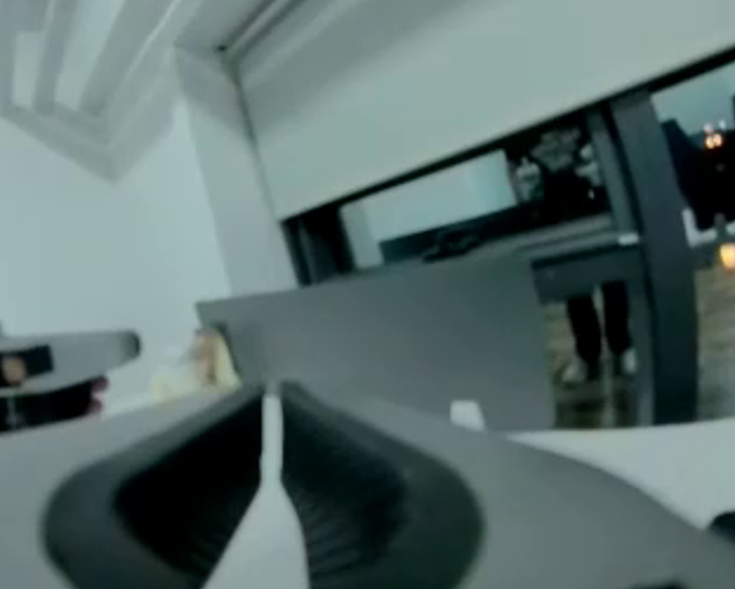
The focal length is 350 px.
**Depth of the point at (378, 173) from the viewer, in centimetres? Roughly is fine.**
80cm.

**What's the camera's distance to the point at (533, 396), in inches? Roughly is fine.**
18in.

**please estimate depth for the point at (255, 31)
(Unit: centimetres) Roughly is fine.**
81cm.

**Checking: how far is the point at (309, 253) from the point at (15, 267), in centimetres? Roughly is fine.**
117cm.

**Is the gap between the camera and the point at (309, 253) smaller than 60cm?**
No.

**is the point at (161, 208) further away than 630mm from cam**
Yes.

